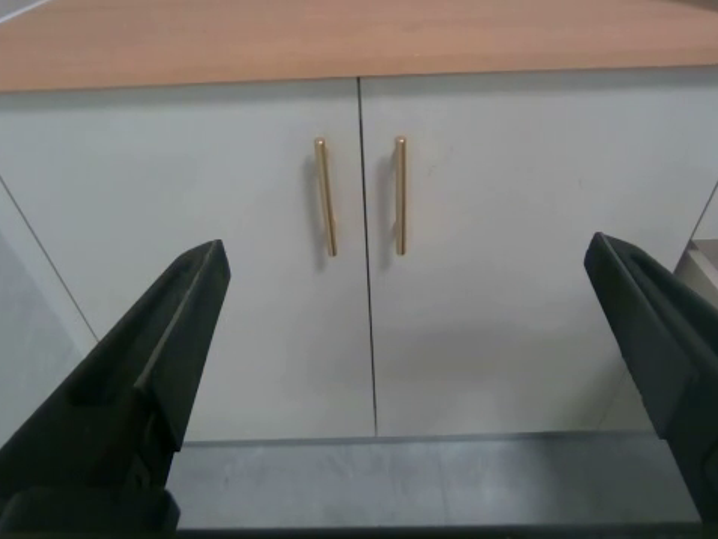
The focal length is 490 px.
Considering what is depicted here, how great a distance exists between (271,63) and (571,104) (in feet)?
0.967

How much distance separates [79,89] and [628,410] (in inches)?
36.50

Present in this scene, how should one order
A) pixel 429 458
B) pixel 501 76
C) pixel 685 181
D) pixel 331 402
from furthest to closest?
pixel 429 458 > pixel 331 402 > pixel 685 181 > pixel 501 76

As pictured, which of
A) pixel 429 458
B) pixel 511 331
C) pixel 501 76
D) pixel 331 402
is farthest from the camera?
pixel 429 458

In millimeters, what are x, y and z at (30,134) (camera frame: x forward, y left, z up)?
(504, 335, 138)

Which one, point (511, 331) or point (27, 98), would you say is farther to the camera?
point (511, 331)

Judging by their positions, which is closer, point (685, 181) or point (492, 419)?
point (685, 181)

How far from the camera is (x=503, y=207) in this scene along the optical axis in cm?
55.9

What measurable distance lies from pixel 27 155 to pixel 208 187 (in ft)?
0.617

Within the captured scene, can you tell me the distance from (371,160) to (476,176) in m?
0.118

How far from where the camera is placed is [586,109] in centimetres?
48.3

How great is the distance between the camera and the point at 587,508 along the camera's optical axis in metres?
0.862

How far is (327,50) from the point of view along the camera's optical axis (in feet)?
1.544

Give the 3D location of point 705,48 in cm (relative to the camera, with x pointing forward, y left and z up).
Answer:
(44.5, -32.8, 20.9)

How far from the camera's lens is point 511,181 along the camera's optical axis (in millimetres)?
537

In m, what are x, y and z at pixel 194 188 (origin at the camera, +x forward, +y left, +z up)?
(0.546, 0.180, 0.089)

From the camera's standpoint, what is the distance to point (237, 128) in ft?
1.637

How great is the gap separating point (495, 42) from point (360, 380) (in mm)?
517

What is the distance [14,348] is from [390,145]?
51.8cm

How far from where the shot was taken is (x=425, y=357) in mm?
740

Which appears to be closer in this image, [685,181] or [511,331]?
[685,181]

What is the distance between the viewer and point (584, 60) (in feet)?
1.463

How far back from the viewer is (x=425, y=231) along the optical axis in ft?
1.911
